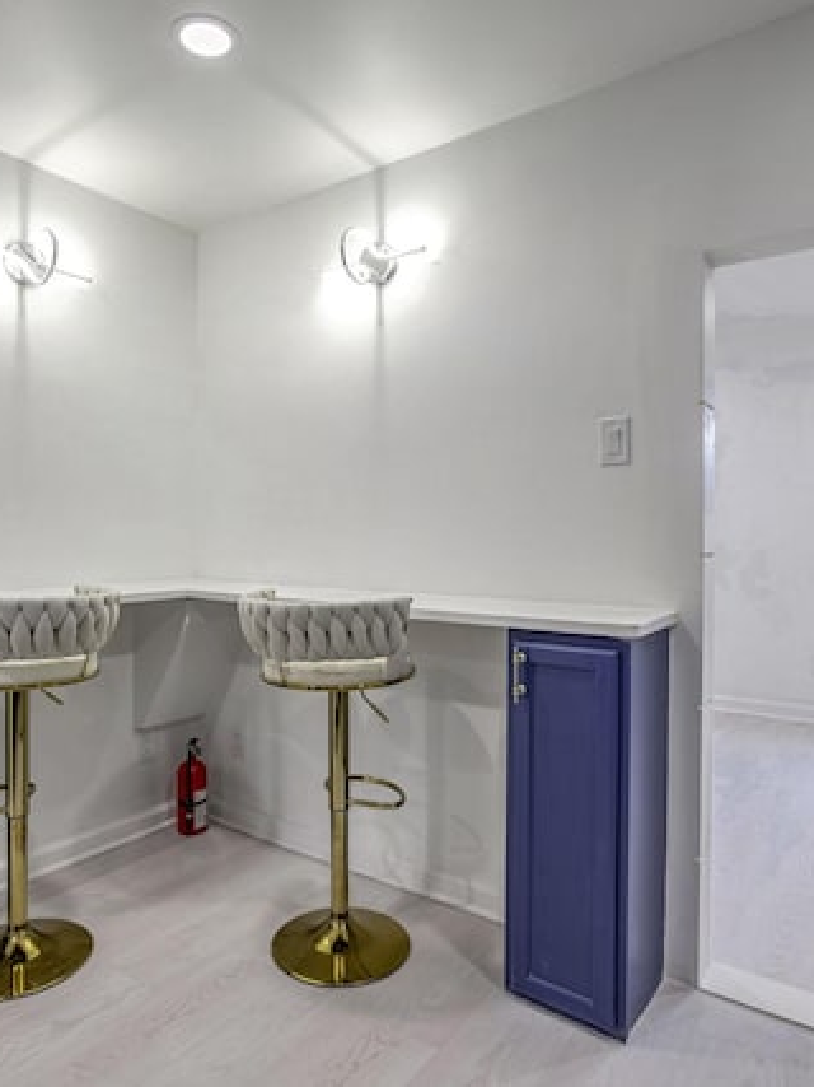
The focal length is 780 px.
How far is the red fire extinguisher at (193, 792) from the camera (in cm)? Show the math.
Endpoints: (191, 737), (191, 835)
Physical span ≈ 37.4 cm
Apparent span = 835 - 737 = 98 px
Distance from the camera = focal length × physical span / apparent span = 780 × 37.4 / 98 = 297.7 cm
